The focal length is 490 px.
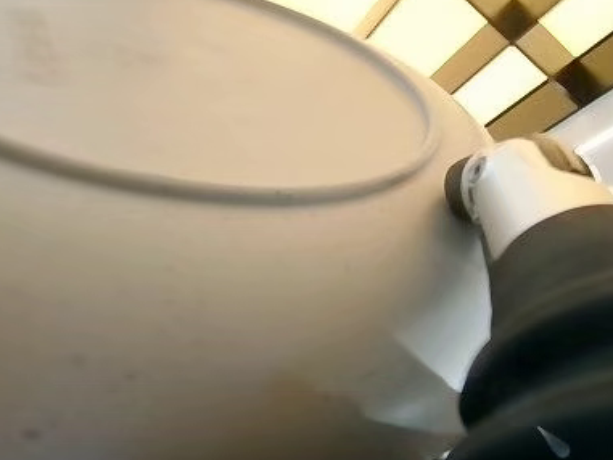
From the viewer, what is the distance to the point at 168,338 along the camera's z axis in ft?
0.219

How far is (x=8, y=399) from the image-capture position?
0.064m

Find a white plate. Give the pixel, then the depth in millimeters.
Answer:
(140, 277), 69 millimeters

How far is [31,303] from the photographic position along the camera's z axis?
65 mm

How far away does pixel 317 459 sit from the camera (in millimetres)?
75

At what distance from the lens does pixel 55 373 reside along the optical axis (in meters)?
0.064

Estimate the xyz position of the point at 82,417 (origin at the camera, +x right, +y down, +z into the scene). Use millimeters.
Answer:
(-28, 24, 65)

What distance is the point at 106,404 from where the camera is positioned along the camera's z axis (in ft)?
0.214

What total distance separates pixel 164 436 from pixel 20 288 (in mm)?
27

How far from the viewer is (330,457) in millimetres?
76

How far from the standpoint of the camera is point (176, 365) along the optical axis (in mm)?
67

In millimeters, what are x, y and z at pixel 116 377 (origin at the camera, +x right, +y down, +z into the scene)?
(-24, 19, 65)

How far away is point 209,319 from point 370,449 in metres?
0.036
